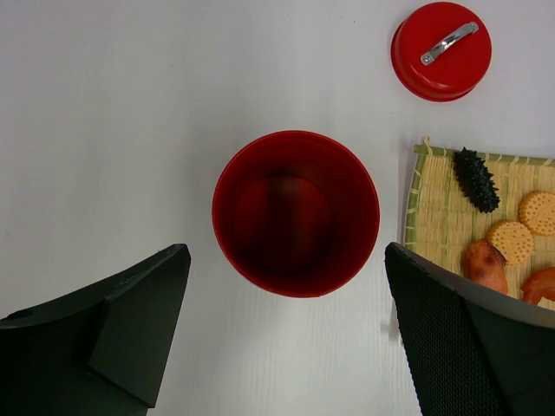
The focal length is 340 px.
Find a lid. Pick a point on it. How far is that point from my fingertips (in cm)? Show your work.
Where the fingertips would meet: pixel (284, 252), depth ≈ 14.9 cm
Lid: pixel (442, 45), depth ≈ 34.7 cm
Ahead = object depth - fingertip depth = 34.7 - 14.9 = 19.8 cm
Right of the fingertips ≈ 16.5 cm
Down from the fingertips ≈ -18.8 cm
Total distance = √(ahead² + right² + down²) = √(19.8² + 16.5² + (-18.8)²) = 31.9 cm
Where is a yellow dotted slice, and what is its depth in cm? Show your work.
Location: (509, 237)
Edges: (498, 223), (527, 258)
Apparent size = √((527 - 498)² + (258 - 223)²) = 45 px
True size ≈ 4.8 cm
Depth = focal length · true size / apparent size = 340 · 4.8 / 45 = 36.3 cm
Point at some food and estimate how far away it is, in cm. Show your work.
Location: (536, 211)
Edges: (537, 191), (537, 234)
Apparent size = 234 - 191 = 43 px
True size ≈ 4.6 cm
Depth = focal length · true size / apparent size = 340 · 4.6 / 43 = 36.4 cm
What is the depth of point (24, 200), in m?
0.347
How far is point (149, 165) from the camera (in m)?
0.357
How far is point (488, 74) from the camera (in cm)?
38.7
